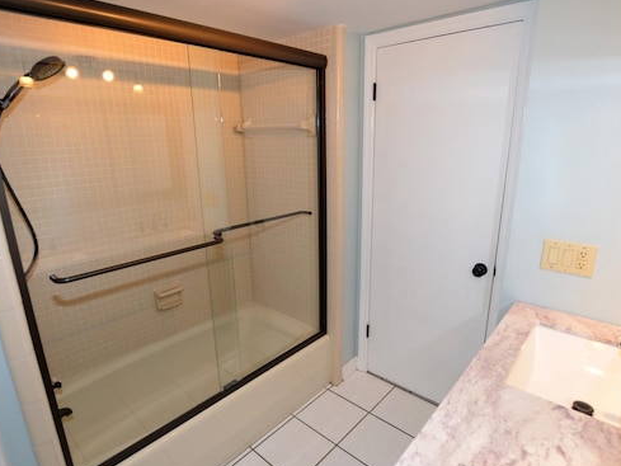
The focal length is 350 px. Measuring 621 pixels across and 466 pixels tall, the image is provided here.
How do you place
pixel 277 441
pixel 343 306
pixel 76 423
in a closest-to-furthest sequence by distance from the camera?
1. pixel 76 423
2. pixel 277 441
3. pixel 343 306

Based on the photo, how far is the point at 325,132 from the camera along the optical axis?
6.66 ft

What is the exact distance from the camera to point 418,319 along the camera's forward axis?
6.96ft

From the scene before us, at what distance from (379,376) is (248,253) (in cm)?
131

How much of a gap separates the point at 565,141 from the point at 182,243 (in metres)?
2.12

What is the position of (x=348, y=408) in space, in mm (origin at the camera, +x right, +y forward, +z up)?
(236, 2163, -1088)

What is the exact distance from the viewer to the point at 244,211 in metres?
2.66

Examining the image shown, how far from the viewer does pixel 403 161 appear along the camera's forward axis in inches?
78.1

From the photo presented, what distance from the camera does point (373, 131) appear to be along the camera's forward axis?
2065 mm

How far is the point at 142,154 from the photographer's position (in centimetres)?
218

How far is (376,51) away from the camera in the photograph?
197 cm

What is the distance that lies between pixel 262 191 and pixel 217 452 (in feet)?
5.42

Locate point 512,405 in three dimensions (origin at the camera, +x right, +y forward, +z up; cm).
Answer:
(56, 97, -48)

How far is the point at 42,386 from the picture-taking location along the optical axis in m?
1.13

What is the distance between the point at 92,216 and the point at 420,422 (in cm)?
227

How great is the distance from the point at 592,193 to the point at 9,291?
199 centimetres

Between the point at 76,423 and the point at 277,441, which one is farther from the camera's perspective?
the point at 277,441

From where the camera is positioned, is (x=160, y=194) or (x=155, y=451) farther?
(x=160, y=194)

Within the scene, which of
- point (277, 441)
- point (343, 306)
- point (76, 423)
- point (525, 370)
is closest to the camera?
point (525, 370)

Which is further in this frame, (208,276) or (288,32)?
(208,276)

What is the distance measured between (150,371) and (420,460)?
6.33ft

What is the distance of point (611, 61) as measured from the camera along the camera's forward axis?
1.21m

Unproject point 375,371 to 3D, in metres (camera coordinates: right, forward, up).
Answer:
(0.45, 2.43, -0.96)
